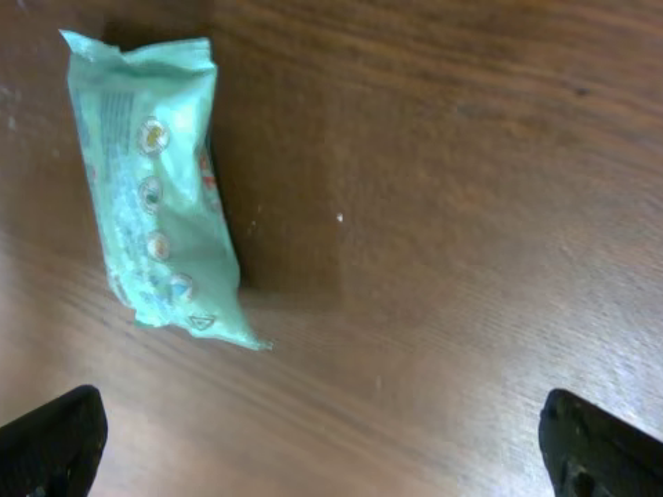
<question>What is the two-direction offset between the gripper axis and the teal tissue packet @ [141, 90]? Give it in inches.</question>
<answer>2.5 in left / 2.2 in up</answer>
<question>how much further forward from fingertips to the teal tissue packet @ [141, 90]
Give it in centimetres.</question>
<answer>Approximately 9.1 cm</answer>
